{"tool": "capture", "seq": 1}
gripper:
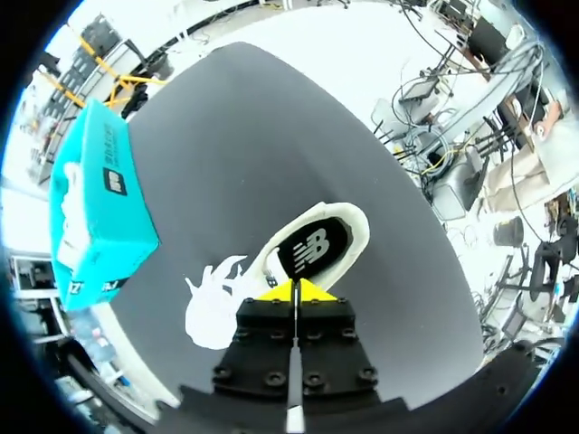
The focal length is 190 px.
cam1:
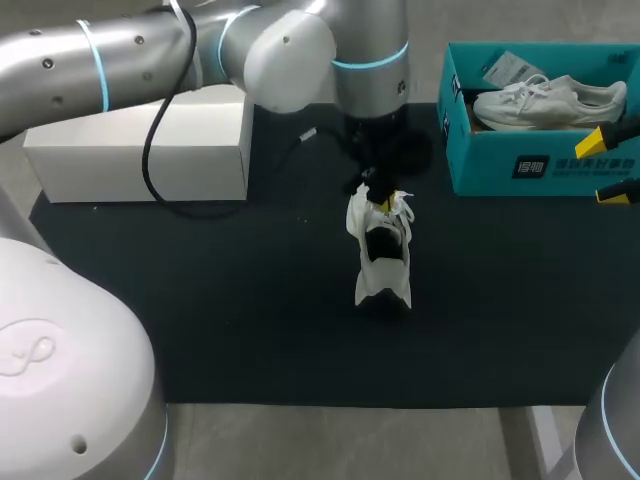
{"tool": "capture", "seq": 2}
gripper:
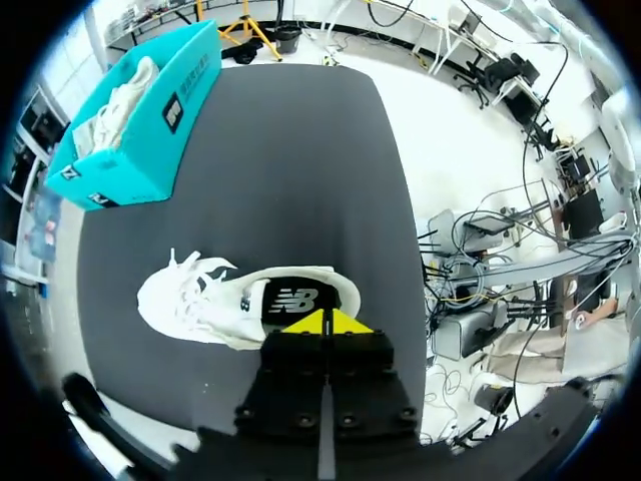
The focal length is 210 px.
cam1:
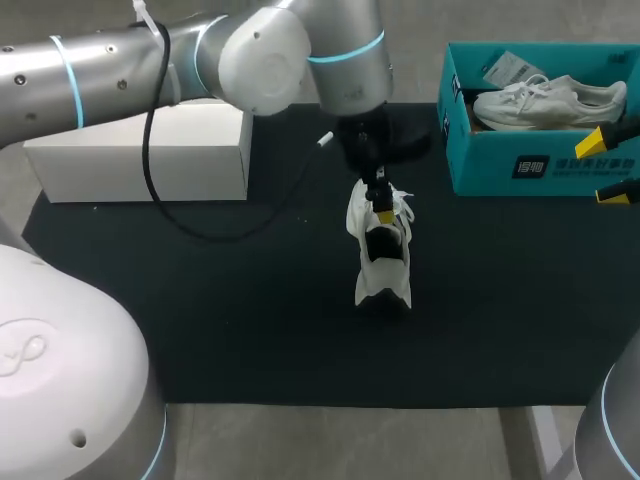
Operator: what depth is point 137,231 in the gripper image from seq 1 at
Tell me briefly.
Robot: Depth: 0.227 metres.
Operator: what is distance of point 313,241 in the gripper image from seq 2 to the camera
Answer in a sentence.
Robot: It's roughly 0.300 metres from the lens.
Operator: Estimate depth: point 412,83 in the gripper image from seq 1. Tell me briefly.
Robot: About 0.758 metres.
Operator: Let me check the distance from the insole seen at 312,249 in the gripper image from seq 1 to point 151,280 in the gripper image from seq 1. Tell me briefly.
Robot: Best guess: 0.304 metres.
